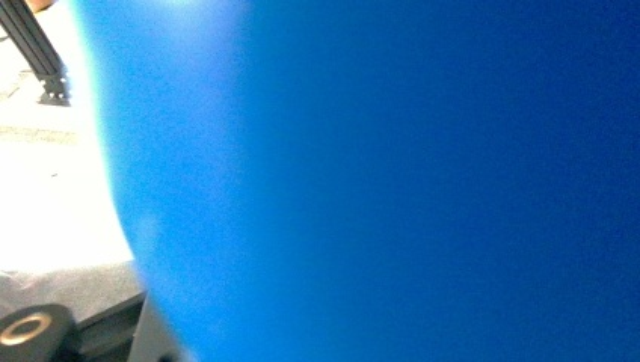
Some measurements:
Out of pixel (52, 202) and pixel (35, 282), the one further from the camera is pixel (52, 202).
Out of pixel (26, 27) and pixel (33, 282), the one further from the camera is pixel (26, 27).
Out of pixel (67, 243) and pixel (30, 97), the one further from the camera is pixel (30, 97).
